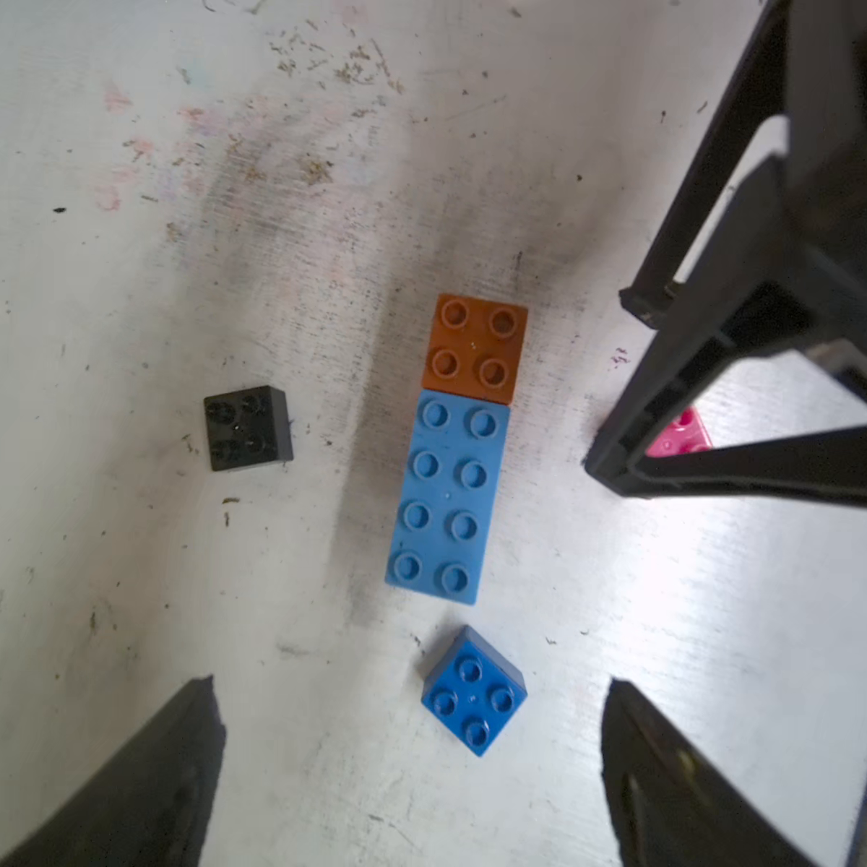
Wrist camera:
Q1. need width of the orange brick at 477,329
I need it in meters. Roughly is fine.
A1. About 0.03 m

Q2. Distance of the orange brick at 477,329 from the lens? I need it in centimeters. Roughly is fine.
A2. About 16 cm

